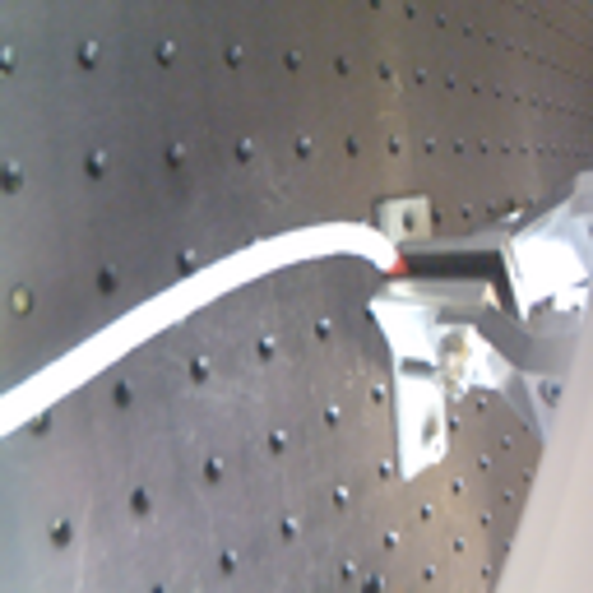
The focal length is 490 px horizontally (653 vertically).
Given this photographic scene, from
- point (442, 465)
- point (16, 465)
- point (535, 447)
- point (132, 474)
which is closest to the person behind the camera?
point (16, 465)

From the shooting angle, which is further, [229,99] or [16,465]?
[229,99]

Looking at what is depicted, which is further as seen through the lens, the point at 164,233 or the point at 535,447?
the point at 535,447

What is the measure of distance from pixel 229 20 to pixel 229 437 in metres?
0.105

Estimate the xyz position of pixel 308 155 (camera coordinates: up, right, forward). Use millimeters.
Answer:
(40, 5, 178)

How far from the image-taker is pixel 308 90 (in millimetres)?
178

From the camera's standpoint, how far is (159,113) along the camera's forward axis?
0.143 metres

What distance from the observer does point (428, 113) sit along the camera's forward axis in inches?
8.70

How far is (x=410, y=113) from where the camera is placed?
0.698ft

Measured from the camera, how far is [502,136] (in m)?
0.263

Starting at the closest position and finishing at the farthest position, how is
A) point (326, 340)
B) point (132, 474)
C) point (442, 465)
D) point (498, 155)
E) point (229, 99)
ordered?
1. point (132, 474)
2. point (229, 99)
3. point (326, 340)
4. point (442, 465)
5. point (498, 155)

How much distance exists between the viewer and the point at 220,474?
6.06 inches

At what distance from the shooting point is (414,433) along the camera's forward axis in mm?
208

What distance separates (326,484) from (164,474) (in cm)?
6.5

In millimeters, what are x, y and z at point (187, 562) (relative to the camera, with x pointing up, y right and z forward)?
(-63, -34, 146)

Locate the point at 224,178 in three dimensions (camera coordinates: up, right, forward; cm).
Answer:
(3.0, -2.2, 15.7)

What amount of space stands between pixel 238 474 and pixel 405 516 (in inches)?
3.51

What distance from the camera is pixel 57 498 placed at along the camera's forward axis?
0.404ft

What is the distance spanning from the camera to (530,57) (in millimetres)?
292

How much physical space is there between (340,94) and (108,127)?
9.3 centimetres

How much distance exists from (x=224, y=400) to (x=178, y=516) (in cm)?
3.1

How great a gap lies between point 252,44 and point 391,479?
5.58 inches

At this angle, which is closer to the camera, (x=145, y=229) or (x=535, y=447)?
(x=145, y=229)
